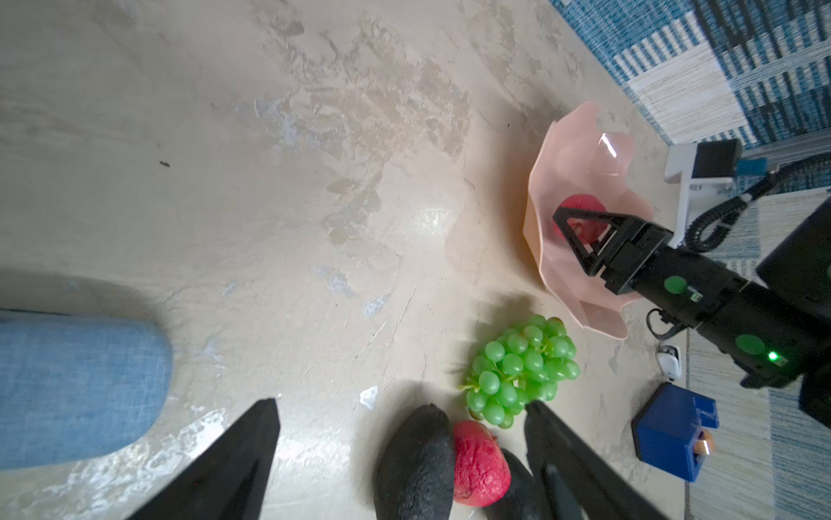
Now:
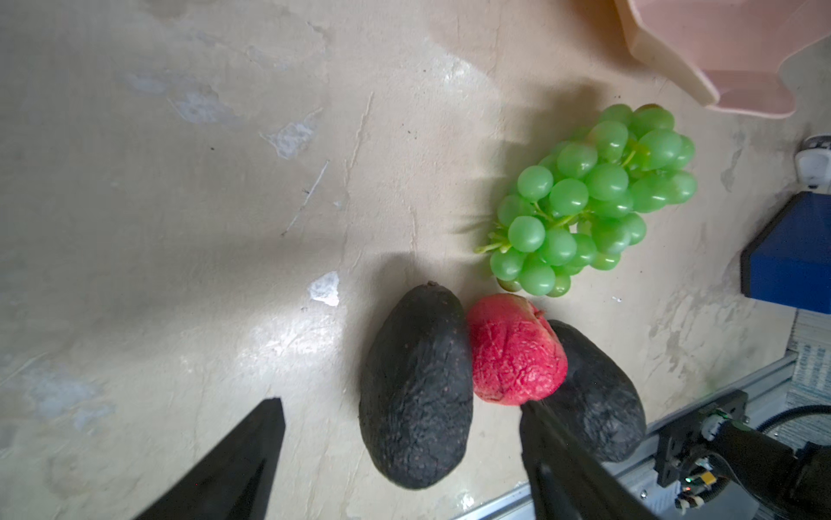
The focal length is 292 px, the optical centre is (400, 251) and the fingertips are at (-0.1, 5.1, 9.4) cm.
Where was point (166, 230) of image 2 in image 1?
[302, 345]
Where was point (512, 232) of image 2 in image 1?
[481, 379]
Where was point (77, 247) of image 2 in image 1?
[258, 347]
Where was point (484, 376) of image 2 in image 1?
[459, 476]
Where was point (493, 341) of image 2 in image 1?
[467, 451]
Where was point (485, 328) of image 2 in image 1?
[463, 441]
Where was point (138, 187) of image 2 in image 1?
[297, 319]
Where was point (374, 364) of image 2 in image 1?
[396, 454]
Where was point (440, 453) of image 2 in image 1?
out of view
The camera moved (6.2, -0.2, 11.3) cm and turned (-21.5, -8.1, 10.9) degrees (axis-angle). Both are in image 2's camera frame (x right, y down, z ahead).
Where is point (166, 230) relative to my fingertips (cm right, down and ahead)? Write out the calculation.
Match in image 1: (302, 345)
Lens distortion: small
With the camera's turn undone = (302, 345) rotated by (21.5, 8.1, -10.9) degrees = (358, 243)
Disparity in x = 358 - 166 = 192 px
Pixels from centre = 358 - 400 = -42 px
Depth = (focal length × move right - pixels from centre × move ahead) / disparity = (292 × 6.2 - (-42) × 11.3) / 192 = (1810.4 - (-474.6)) / 192 = 2285 / 192 = 11.9 cm
Right of the camera = (x - centre x) × depth / focal length = (166 - 400) × 11.9 / 292 = -9.5 cm
Down from the camera = (y - centre y) × depth / focal length = (230 - 251) × 11.9 / 292 = -0.9 cm
From the fingertips = (right, down, depth) - fingertips = (-9.5, -0.9, 11.9) - (-0.1, 5.1, 9.4) = (-9.4, -6.0, 2.5) cm
Would the fingertips close on that exact spot? no
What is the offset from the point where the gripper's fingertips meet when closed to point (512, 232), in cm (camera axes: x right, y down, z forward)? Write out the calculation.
Match in image 1: (481, 379)
Lens distortion: small
With the camera's turn undone = (481, 379) rotated by (21.5, 8.1, -10.9) degrees = (532, 245)
Disparity in x = 532 - 512 = 20 px
Pixels from centre = 532 - 400 = 132 px
Depth = (focal length × move right - pixels from centre × move ahead) / disparity = (292 × 6.2 - 132 × 11.3) / 20 = (1810.4 - 1491.6) / 20 = 318.8 / 20 = 15.9 cm
Right of the camera = (x - centre x) × depth / focal length = (512 - 400) × 15.9 / 292 = 6.1 cm
Down from the camera = (y - centre y) × depth / focal length = (232 - 251) × 15.9 / 292 = -1.0 cm
From the fingertips = (right, down, depth) - fingertips = (6.1, -1.0, 15.9) - (-0.1, 5.1, 9.4) = (6.2, -6.1, 6.5) cm
Would the fingertips close on that exact spot? no
